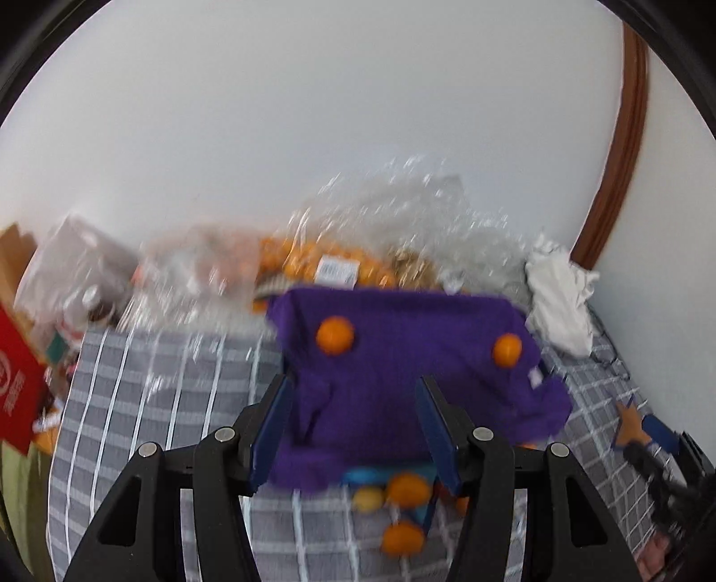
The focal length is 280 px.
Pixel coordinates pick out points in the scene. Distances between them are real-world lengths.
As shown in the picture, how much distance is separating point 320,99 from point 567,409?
53.1 centimetres

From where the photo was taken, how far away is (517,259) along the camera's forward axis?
456 millimetres

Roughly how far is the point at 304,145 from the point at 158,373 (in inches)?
14.50

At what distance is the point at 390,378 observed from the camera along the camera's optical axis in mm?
295

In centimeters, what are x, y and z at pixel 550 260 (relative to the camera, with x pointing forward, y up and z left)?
(40.4, 9.0, -36.1)

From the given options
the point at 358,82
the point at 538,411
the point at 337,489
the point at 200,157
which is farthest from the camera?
the point at 200,157

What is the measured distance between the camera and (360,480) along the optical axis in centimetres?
20.8

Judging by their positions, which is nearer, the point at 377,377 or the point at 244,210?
the point at 377,377

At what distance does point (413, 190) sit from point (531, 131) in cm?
28.5

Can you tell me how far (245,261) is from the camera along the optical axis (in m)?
0.331

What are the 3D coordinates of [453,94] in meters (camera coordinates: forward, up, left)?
(0.317, 0.344, -0.159)

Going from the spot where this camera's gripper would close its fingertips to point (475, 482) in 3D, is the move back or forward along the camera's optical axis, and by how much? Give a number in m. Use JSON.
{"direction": "back", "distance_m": 0.073}

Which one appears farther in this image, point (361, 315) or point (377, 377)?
point (361, 315)

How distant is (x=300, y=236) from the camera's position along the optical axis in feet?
1.286

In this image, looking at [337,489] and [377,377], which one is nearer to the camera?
[337,489]

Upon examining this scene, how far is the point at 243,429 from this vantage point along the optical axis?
0.076 meters

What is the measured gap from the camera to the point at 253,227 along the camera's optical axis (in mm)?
432

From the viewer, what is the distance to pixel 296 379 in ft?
0.869

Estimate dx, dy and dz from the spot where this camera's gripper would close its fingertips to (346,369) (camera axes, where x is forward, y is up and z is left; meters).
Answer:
(0.164, -0.030, 0.007)

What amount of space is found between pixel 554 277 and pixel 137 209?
0.755 m

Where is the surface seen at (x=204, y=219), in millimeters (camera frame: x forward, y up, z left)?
(407, 157, 257)

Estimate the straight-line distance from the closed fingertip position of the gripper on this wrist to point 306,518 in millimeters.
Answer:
150

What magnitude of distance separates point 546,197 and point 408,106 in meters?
0.365

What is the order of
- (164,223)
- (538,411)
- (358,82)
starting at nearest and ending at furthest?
1. (538,411)
2. (358,82)
3. (164,223)

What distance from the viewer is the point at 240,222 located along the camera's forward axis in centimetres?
42.2

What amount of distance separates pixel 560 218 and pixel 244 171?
675 mm

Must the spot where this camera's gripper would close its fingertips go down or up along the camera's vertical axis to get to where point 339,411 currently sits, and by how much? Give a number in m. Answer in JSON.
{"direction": "down", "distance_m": 0.064}
